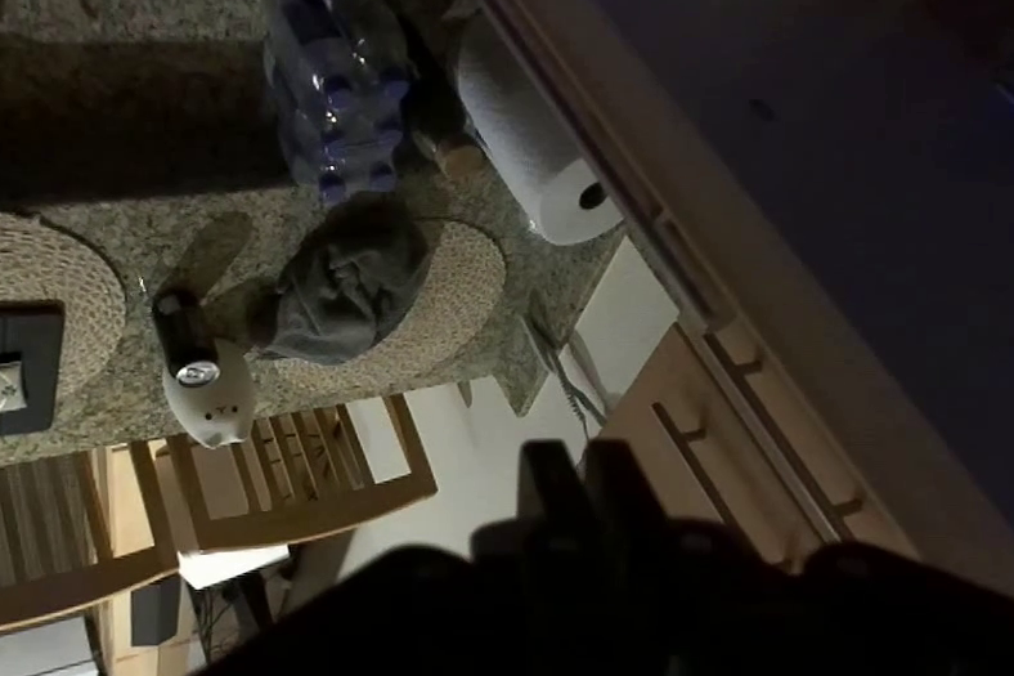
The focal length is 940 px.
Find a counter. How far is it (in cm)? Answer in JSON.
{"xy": [102, 218], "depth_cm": 104.4}
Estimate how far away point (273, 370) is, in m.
1.38
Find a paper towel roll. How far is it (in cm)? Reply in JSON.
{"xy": [533, 135], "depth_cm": 108.4}
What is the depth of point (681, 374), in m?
0.78
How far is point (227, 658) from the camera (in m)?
0.10
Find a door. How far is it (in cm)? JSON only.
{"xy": [682, 419], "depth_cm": 77.5}
